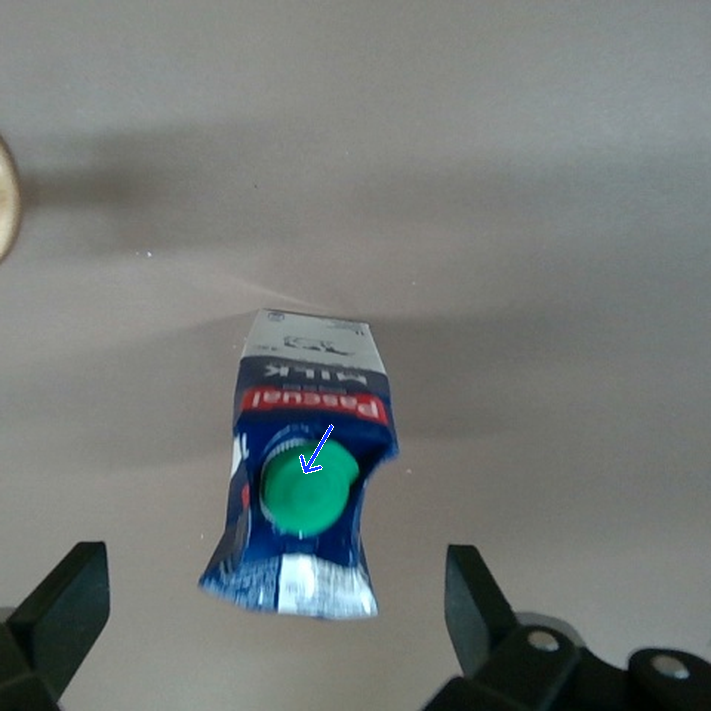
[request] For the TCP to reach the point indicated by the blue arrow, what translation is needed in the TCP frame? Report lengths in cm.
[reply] 0.8 centimeters to the right / 2.0 centimeters up / 4.1 centimeters forward
